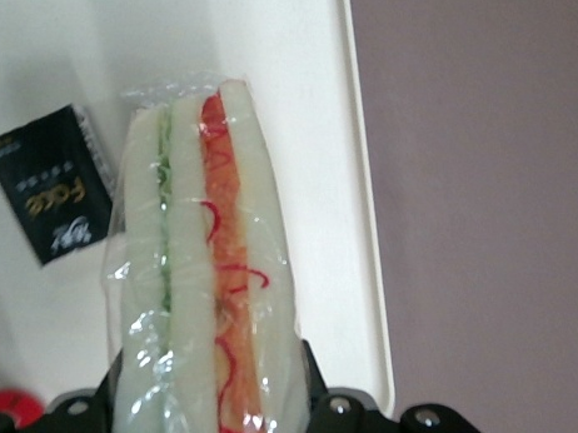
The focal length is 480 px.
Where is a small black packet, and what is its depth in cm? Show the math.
Pixel: (53, 199)
Endpoints: (30, 121), (86, 247)
Size in the image = √((86 − 30)² + (247 − 121)²) = 138 px
Physical size ≈ 7.2 cm
Depth = focal length × physical size ÷ size in the image = 480 × 7.2 ÷ 138 = 25.0 cm
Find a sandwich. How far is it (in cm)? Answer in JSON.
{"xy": [203, 293], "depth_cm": 13.1}
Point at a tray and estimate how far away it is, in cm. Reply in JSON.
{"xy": [35, 31], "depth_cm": 26.9}
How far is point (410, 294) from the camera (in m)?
0.286
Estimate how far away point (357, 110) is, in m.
0.273
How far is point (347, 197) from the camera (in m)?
0.277
